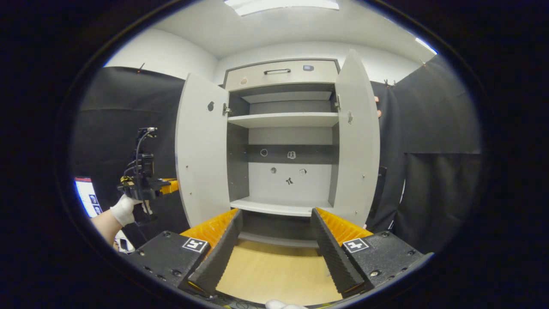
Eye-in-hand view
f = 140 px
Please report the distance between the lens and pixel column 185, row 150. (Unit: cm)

Approx. 35.5 centimeters

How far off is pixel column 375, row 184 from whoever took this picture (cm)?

Approx. 21.6 centimeters

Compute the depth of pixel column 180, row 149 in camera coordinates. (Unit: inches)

Approx. 13.2 inches

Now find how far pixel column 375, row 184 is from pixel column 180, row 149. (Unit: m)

Approx. 0.501 meters

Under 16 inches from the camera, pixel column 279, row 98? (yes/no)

No

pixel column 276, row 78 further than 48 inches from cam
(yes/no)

No

